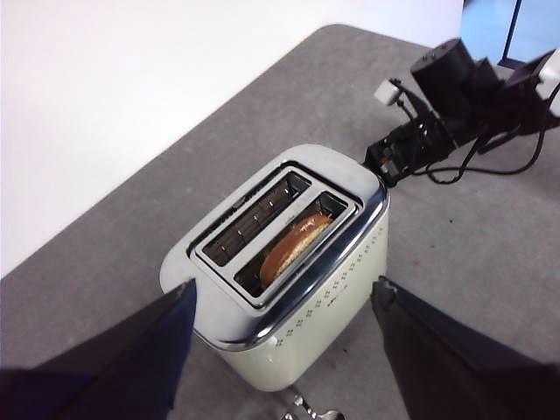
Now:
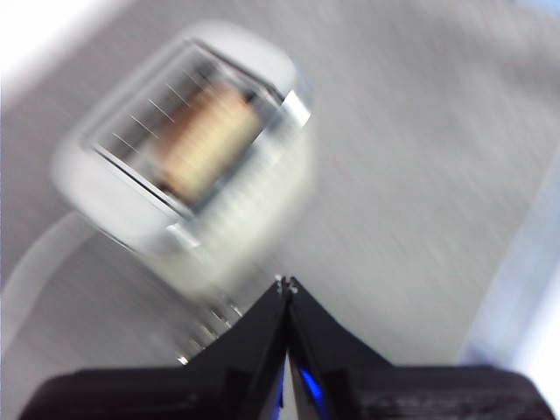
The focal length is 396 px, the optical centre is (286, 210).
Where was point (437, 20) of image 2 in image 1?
hidden
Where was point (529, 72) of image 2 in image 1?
out of view
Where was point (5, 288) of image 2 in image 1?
hidden
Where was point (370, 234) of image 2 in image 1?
hidden
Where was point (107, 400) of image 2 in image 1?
on the gripper
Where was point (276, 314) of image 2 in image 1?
on the gripper
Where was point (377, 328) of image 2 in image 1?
out of view
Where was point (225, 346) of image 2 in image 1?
on the gripper
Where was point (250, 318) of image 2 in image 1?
on the gripper
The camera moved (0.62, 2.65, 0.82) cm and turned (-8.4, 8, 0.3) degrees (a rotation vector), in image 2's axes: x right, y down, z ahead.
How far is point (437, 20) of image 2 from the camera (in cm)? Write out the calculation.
Same point in image 1: hidden, so can't triangulate
Depth by eye ≈ 71.9 cm
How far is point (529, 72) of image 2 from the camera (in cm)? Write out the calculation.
Same point in image 1: out of view, so can't triangulate
Depth by eye ≈ 65.1 cm
